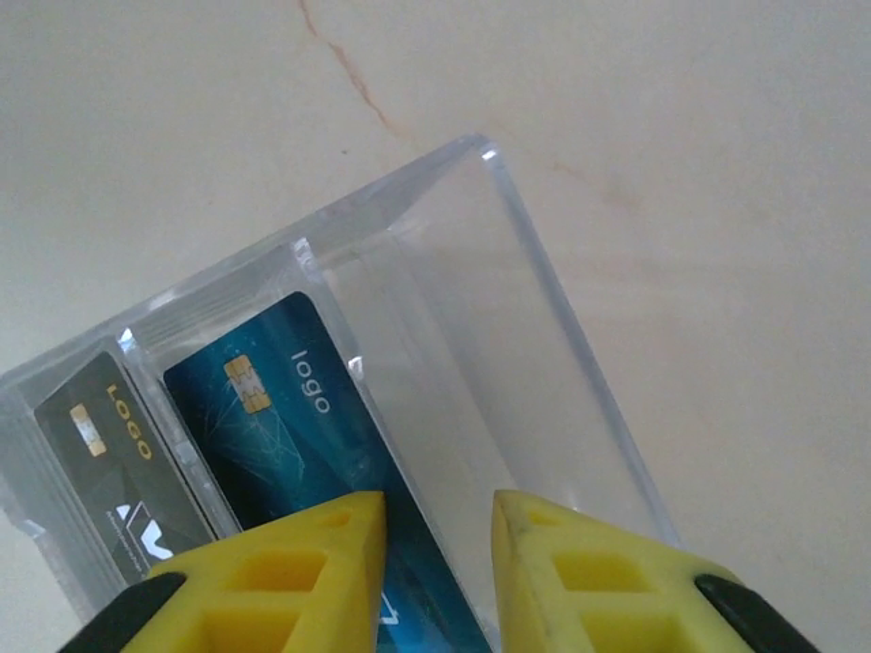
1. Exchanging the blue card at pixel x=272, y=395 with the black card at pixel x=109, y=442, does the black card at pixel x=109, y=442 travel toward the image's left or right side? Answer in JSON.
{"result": "right"}
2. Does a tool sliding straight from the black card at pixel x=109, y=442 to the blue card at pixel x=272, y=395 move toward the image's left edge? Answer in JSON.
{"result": "no"}
